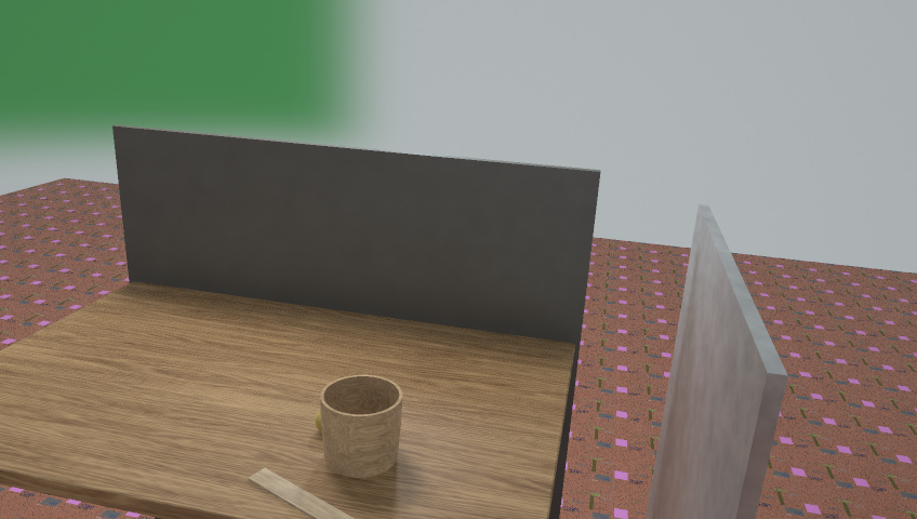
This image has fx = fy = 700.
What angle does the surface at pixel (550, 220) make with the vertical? 0°
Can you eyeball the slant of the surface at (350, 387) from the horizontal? 89°
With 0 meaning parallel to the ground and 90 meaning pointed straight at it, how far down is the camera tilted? 19°
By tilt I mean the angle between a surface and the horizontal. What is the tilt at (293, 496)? 1°
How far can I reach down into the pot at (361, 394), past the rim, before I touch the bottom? 10.2 centimetres
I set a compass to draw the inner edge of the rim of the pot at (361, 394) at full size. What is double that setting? 11.4 centimetres
